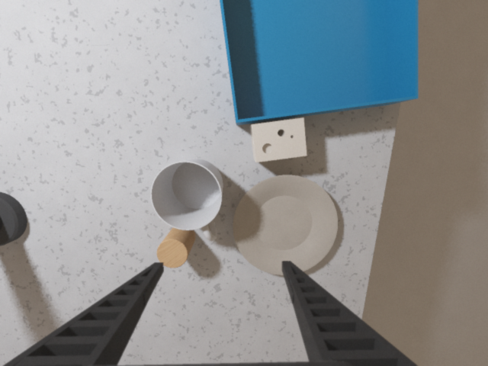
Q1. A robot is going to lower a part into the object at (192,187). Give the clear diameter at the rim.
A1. 9.1 centimeters

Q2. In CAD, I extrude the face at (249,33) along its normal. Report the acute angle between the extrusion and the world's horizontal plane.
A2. 90°

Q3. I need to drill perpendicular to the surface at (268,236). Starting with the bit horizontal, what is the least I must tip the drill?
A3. 90°

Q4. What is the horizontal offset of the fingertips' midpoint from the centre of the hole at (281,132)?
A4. 10.9 centimeters

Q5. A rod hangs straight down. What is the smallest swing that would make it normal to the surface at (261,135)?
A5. 0°

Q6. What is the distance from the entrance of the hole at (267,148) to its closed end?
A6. 0.7 centimeters

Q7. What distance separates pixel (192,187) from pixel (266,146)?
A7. 14.3 centimeters

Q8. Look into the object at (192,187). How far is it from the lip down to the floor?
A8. 8.2 centimeters

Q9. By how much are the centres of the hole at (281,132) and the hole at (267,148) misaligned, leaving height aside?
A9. 2.8 centimeters

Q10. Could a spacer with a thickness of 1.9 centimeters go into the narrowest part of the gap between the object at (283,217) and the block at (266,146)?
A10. Yes

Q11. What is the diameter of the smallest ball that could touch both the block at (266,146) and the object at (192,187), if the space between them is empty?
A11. 5.7 centimeters

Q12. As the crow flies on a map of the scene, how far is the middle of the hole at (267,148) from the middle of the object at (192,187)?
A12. 12.6 centimeters

